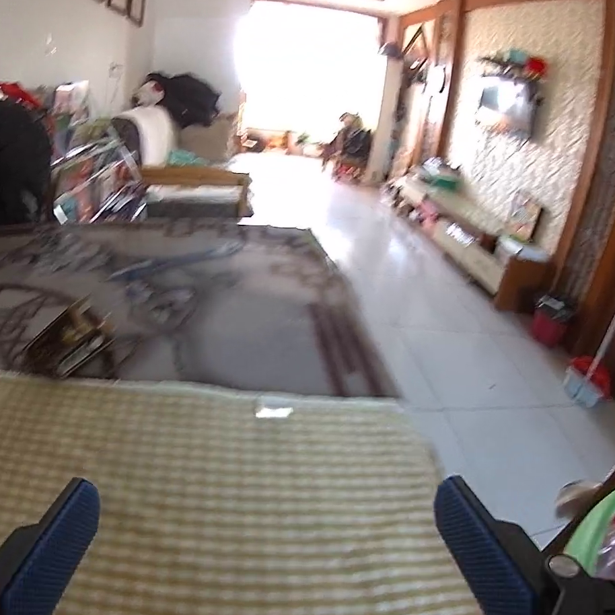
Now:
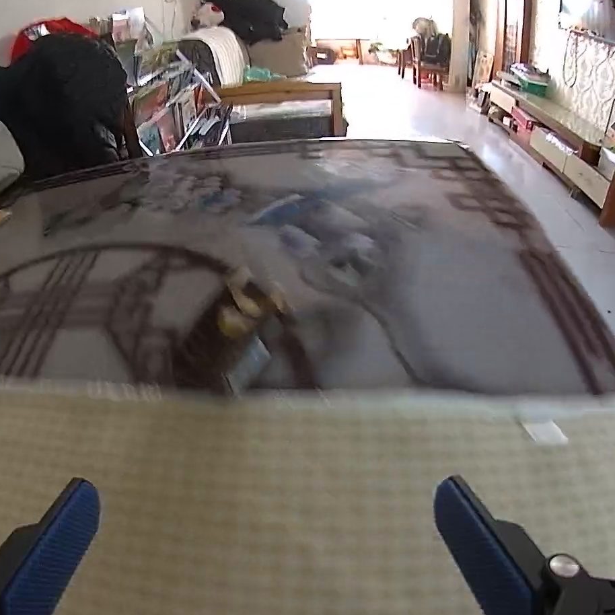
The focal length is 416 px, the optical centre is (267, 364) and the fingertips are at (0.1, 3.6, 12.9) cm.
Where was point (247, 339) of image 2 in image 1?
[77, 345]
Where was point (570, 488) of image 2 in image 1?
[289, 445]
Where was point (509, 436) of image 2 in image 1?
[243, 409]
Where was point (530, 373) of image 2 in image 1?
[284, 380]
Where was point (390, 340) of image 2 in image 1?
[176, 355]
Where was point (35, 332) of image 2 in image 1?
out of view
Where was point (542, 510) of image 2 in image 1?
[259, 456]
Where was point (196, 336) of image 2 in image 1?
[44, 340]
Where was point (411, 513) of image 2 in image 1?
[154, 446]
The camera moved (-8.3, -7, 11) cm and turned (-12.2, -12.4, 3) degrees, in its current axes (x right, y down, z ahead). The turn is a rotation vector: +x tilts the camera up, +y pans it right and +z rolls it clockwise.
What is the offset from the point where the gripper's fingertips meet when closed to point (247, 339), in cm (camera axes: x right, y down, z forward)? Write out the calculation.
Same point in image 1: (77, 345)
Lens distortion: too large to triangulate
Depth by eye ≈ 25.3 cm
Right of the camera = (x - centre x) · depth / focal length = (247 - 267) · 25.3 / 416 = -1.2 cm
Down from the camera = (y - centre y) · depth / focal length = (339 - 364) · 25.3 / 416 = -1.5 cm
From the fingertips = (right, down, depth) - fingertips = (-1.2, -1.5, 25.3) - (0.1, 3.6, 12.9) = (-1.3, -5.1, 12.4) cm
If I closed now, would that point be between the fingertips? no
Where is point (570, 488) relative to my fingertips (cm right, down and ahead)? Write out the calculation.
Same point in image 1: (289, 445)
Lens distortion: too large to triangulate
Depth by eye ≈ 17.2 cm
Right of the camera ≈ 16.3 cm
Down from the camera ≈ 6.7 cm
From the fingertips = (right, down, depth) - fingertips = (16.3, 6.7, 17.2) - (0.1, 3.6, 12.9) = (16.2, 3.1, 4.3) cm
If I closed now, would that point be between the fingertips? no
